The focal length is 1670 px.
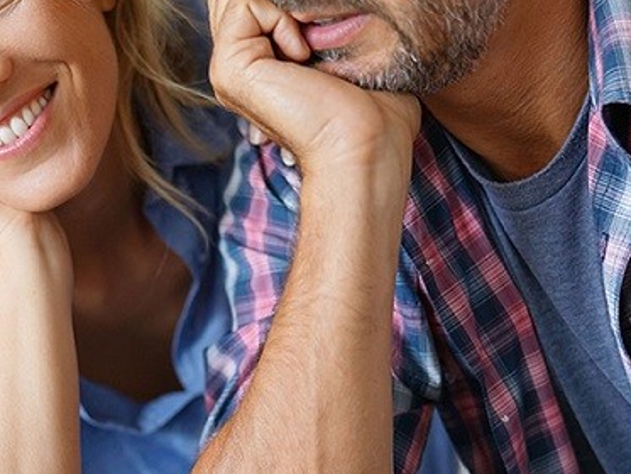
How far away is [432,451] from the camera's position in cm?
206

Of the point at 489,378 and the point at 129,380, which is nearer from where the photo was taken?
the point at 489,378

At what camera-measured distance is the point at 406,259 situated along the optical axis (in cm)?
156

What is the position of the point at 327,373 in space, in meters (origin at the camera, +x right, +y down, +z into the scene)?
(0.01, 0.11, 1.37)

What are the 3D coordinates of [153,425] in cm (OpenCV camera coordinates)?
(-18, 21, 184)

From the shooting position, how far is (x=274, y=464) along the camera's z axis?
4.53 ft

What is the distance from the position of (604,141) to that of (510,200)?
5.5 inches

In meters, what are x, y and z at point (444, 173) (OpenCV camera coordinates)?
(0.12, -0.06, 1.56)

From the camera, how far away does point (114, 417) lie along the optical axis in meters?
1.86

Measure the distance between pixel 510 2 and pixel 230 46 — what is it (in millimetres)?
254

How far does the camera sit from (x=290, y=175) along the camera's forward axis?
5.22 feet

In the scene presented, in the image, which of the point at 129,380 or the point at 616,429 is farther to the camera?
the point at 129,380

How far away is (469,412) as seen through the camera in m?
1.62

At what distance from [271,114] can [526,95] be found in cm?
23

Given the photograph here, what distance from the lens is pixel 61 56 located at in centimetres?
171

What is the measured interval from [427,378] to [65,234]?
18.7 inches

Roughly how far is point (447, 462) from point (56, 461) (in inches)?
23.8

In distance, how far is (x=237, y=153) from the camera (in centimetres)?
175

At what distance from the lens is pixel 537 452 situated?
158 centimetres

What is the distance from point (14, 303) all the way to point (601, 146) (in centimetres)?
63
